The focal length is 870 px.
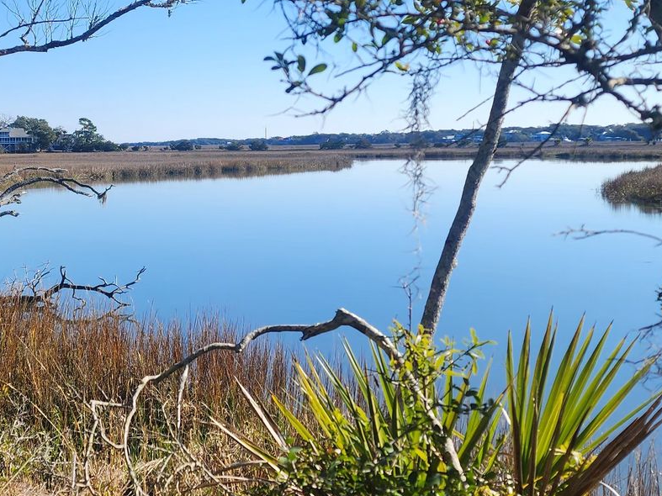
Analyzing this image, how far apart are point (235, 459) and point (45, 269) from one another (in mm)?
1743

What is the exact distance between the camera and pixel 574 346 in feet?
8.75

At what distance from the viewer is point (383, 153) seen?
6.42 ft

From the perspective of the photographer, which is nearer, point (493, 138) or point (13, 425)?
point (493, 138)

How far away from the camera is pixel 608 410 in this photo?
2.78 m

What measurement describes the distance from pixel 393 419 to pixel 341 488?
294 mm

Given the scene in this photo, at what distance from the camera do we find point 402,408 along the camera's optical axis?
2.53 meters

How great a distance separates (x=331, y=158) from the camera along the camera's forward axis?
38125 mm

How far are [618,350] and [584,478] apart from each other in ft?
1.38

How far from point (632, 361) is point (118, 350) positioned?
4.61 metres

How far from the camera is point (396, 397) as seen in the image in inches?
96.6

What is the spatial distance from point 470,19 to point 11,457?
10.6ft

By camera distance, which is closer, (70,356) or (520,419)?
(520,419)

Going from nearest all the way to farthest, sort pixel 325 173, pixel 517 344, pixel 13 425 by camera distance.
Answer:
pixel 13 425
pixel 517 344
pixel 325 173

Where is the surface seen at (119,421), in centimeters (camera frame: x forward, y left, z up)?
(492, 123, -99)

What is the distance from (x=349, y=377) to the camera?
21.4 feet

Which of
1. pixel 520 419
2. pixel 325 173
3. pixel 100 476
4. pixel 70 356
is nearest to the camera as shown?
pixel 520 419

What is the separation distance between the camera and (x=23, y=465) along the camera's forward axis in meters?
3.63

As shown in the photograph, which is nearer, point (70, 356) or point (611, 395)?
point (611, 395)

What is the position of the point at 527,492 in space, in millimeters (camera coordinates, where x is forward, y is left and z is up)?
(2530, -523, -664)

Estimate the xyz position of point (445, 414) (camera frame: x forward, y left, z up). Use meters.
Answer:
(2.17, -0.26, -0.40)

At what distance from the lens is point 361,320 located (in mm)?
2650

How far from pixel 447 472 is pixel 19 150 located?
3099 centimetres
